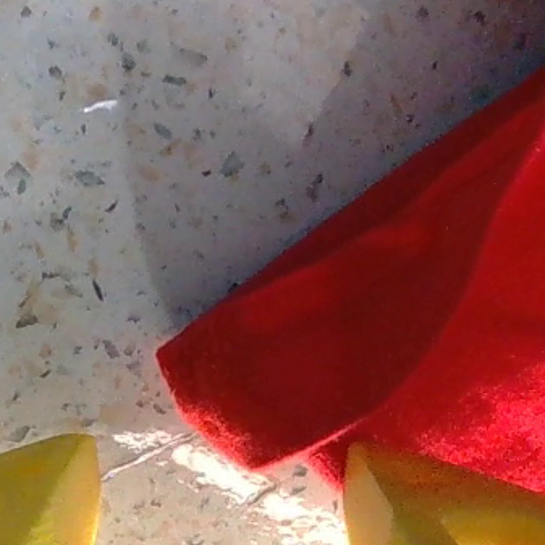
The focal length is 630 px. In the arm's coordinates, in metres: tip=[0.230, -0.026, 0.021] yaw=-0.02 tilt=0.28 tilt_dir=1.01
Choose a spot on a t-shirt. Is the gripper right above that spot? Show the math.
T-shirt: at (455, 291)
Going straight down, the gripper lands at: (214, 451)
Offset right in the picture ≈ 0.038 m
Offset up in the picture ≈ 0.025 m
Picture right, in the arm's axes = (cos(yaw), sin(yaw)) = (cos(-0.02), sin(-0.02)) = (1.000, -0.020)
Picture up, in the arm's axes = (-sin(yaw), cos(yaw)) = (0.020, 1.000)
Move = offset right × picture right + offset up × picture up = 0.038 × (1.000, -0.020) + 0.025 × (0.020, 1.000) = (0.038, 0.024) m
Goal = tip + move = (0.230, -0.026) + (0.038, 0.024) = (0.268, -0.002) m
Distance to move = √(0.038² + 0.024²) = 0.045 m
Lined up (within 0.02 m)? 0.045 ≥ 0.02, so no
